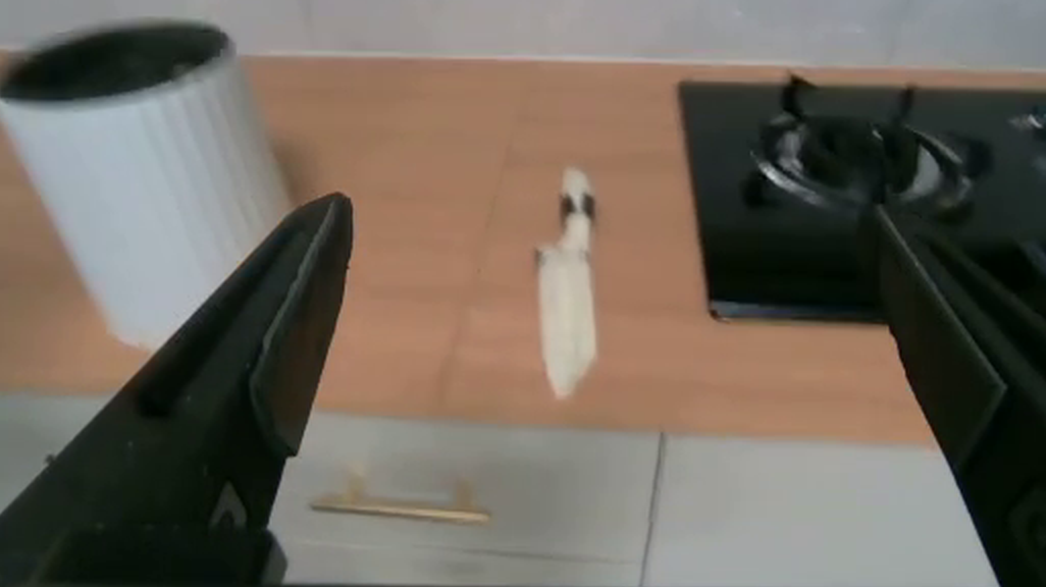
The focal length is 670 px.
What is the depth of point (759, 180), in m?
0.650
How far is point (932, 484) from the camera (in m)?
0.480
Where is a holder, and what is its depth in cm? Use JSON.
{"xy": [143, 166], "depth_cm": 39.7}
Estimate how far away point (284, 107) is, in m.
0.796
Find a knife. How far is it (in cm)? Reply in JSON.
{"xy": [567, 286], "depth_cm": 51.8}
